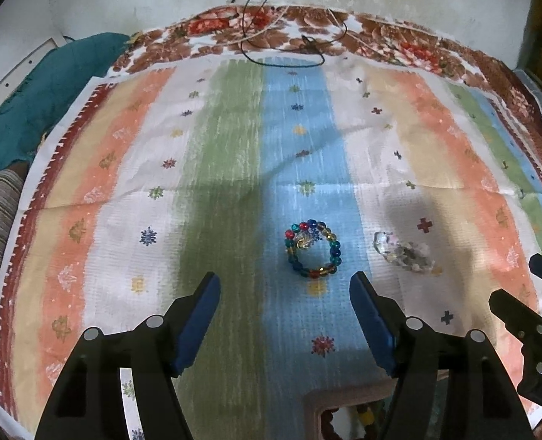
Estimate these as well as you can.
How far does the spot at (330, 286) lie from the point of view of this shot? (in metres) Its depth is about 0.224 metres.
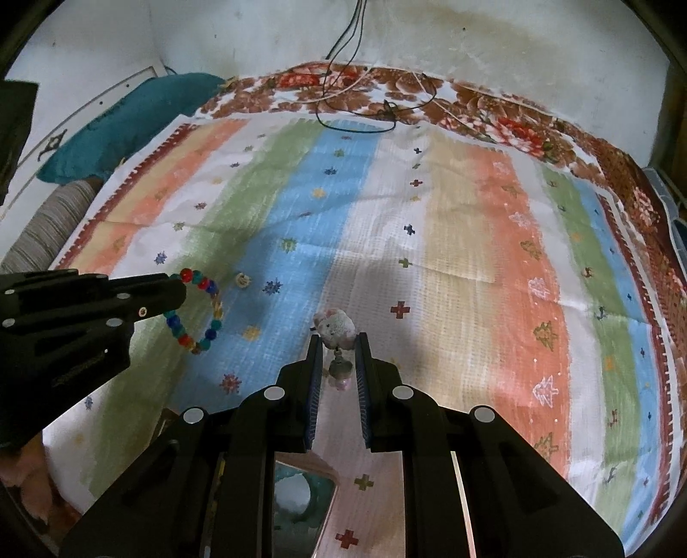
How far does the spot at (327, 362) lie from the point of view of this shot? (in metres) Its depth is about 0.126 metres.
